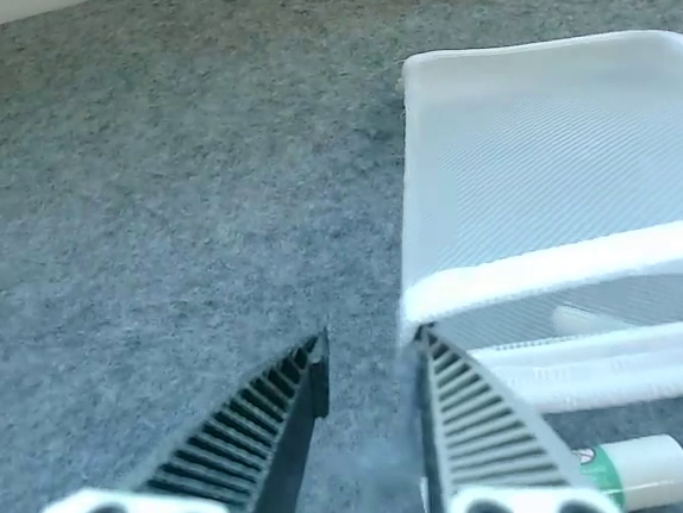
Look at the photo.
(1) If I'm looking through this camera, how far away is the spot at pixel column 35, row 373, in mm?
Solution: It's about 232 millimeters away.
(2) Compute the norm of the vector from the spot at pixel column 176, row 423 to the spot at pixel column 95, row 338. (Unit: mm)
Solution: About 60 millimeters apart.
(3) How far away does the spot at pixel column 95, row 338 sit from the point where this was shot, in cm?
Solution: 23.8 centimeters.
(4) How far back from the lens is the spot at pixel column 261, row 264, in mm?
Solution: The spot at pixel column 261, row 264 sits about 247 millimeters away.
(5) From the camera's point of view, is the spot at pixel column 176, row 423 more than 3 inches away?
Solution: yes
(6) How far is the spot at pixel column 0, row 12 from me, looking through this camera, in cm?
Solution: Depth: 42.9 centimeters.
